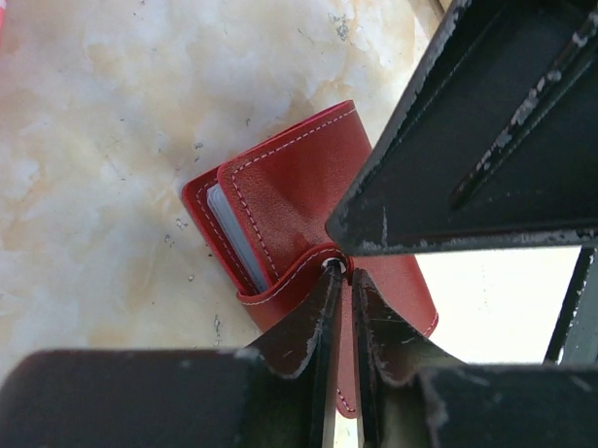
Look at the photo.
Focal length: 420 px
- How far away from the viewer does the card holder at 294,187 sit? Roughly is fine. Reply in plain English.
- The distance between the lens and the card holder at 294,187 is 141 mm.
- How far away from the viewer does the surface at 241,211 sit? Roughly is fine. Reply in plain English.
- The distance between the lens and the surface at 241,211 is 132 mm.
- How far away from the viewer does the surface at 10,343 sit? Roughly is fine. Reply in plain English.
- The distance between the lens and the surface at 10,343 is 125 mm.
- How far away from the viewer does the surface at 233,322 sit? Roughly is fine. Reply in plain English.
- The distance between the lens and the surface at 233,322 is 161 mm.
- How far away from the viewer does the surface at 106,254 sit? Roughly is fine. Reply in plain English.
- The distance between the lens and the surface at 106,254 is 138 mm.
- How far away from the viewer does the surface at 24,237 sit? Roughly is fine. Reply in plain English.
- The distance between the lens and the surface at 24,237 is 127 mm.
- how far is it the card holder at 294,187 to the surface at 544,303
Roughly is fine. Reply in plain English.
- Going straight from the card holder at 294,187 to the surface at 544,303 covers 245 mm.
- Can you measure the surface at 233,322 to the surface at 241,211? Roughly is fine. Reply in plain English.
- The distance of the surface at 233,322 from the surface at 241,211 is about 50 mm.
